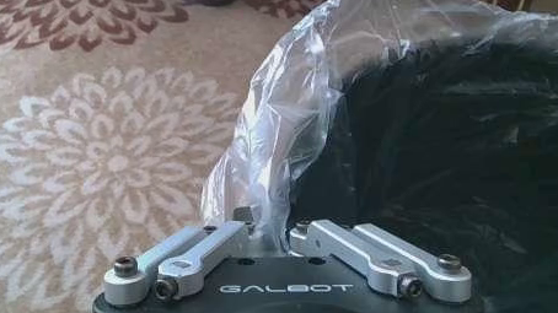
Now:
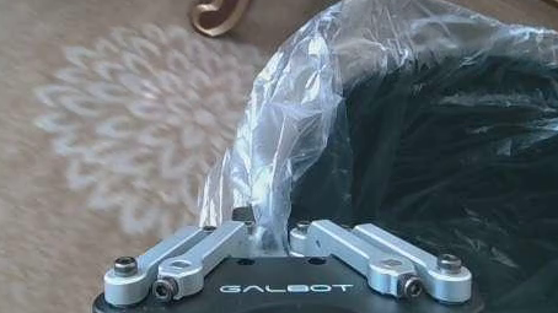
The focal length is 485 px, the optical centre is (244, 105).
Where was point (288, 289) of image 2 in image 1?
moved
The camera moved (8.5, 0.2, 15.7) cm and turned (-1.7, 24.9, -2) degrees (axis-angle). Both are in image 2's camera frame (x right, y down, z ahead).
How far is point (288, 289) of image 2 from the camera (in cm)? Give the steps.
In image 1: it moved, so can't triangulate
Depth ≈ 13.0 cm
